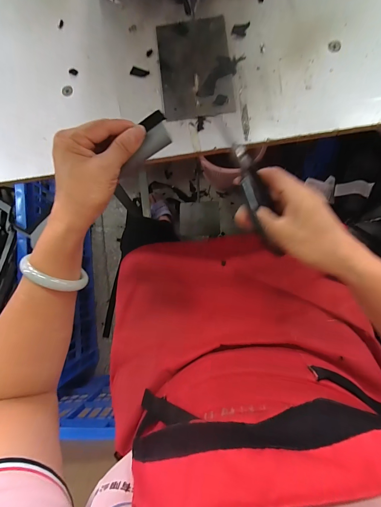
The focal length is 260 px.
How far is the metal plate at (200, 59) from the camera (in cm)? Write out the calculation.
Edge pixels: (191, 19), (204, 116)
Real size ≈ 13.1 cm
Size in pixels = √((204 - 191)² + (116 - 19)²) = 98 px
Distance from the camera = focal length · real size / size in pixels = 260 · 13.1 / 98 = 34.8 cm
